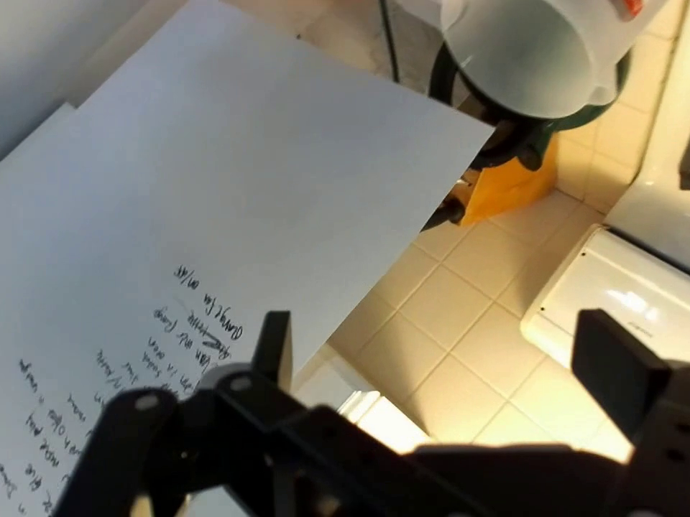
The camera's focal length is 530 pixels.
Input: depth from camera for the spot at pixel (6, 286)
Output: 27.9 in
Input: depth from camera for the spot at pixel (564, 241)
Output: 33.9 in
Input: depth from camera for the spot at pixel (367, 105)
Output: 23.8 in
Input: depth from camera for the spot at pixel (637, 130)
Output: 26.6 in
